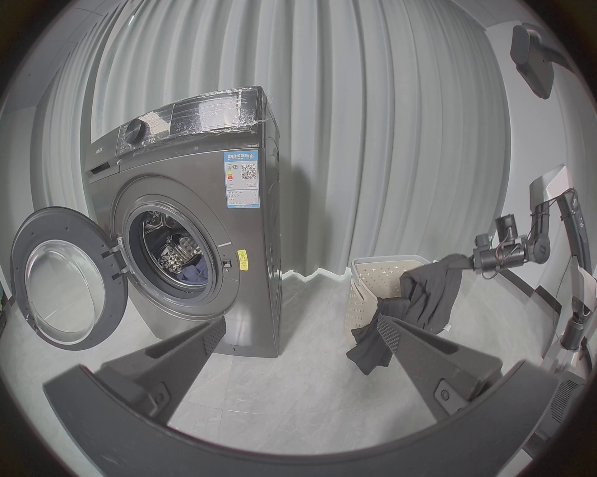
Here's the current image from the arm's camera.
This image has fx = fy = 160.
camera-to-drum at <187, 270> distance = 0.546 meters
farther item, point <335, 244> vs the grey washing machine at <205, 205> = point <335, 244>
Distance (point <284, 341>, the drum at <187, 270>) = 0.507 meters
